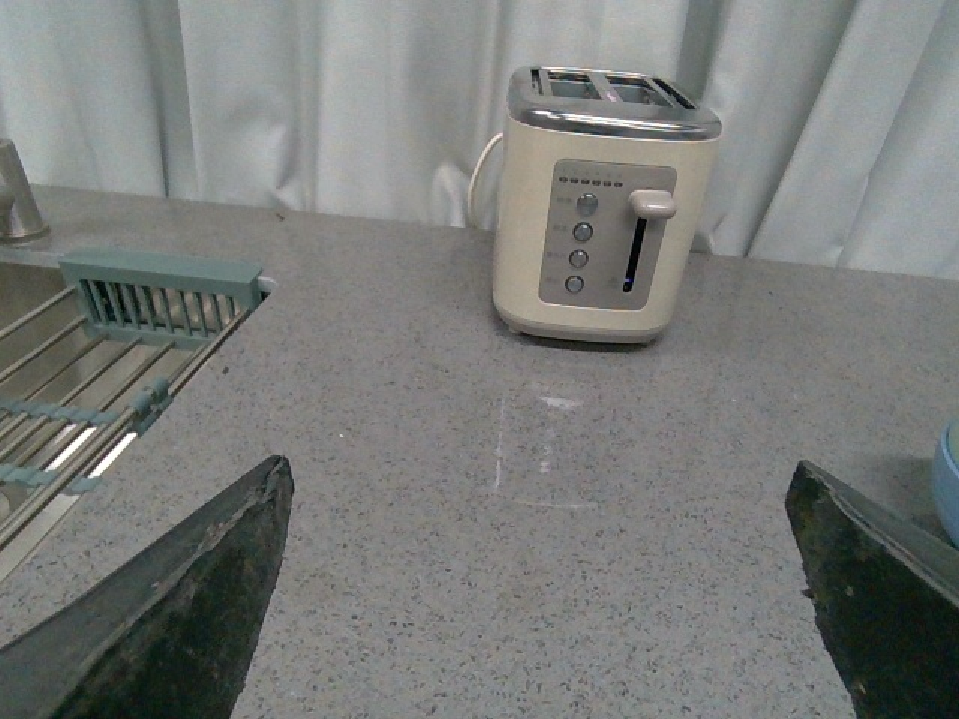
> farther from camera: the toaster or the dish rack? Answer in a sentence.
It's the dish rack.
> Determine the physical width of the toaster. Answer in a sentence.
It measures about 14.7 centimetres.
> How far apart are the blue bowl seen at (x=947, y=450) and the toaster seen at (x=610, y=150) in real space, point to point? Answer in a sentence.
They're about 27.1 centimetres apart.
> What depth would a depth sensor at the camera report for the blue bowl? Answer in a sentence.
The depth is 33.7 centimetres.
